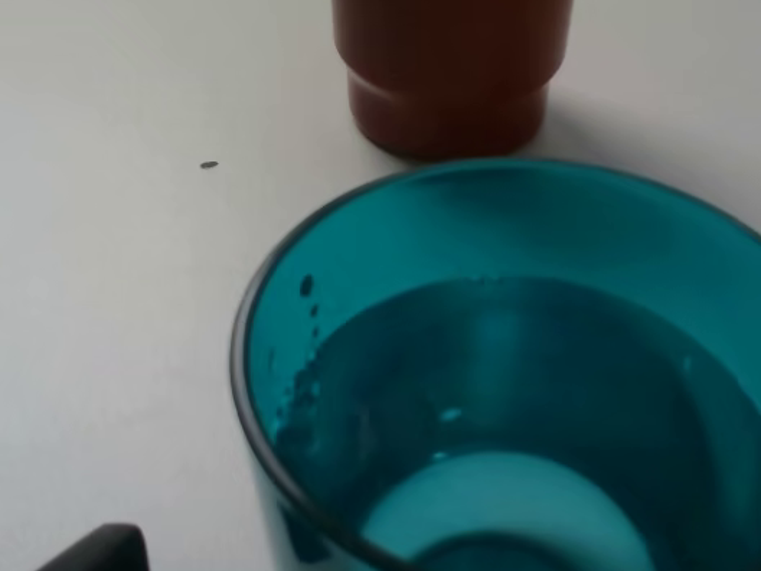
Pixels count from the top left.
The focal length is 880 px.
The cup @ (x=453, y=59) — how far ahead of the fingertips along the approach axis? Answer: 17.5 centimetres.
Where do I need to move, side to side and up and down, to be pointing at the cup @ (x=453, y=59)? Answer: Left: 0.0 centimetres and up: 4.6 centimetres.
